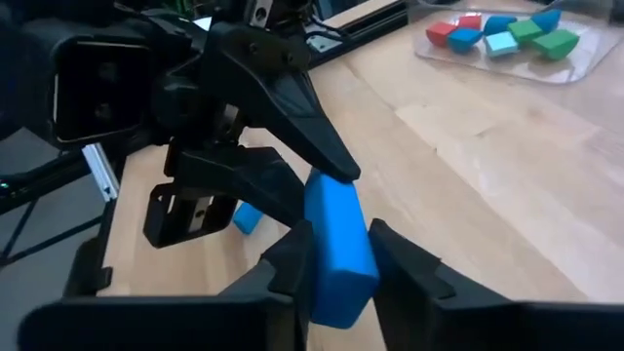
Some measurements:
Who is nearer to the camera, the surface at (454,230) or the surface at (314,116)?
Answer:
The surface at (314,116)
Camera distance of the surface at (64,198)?
Answer:
225.9 centimetres
For the surface at (591,191) and the surface at (292,218), which is farther from the camera?
Answer:
The surface at (591,191)
At what distance from the camera does the surface at (281,151) appear?
Answer:
43.4 centimetres
